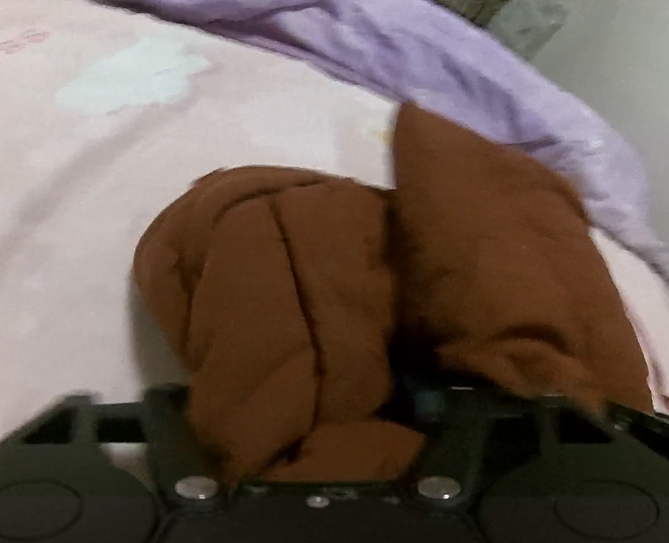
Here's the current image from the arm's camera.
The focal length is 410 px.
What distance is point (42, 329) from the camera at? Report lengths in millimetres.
121 millimetres
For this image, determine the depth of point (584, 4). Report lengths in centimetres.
166.5 centimetres
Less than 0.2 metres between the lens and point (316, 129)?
No
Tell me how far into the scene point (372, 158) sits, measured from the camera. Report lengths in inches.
12.6 inches
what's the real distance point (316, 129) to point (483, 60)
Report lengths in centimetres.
43.8 centimetres
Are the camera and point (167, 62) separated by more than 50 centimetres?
No
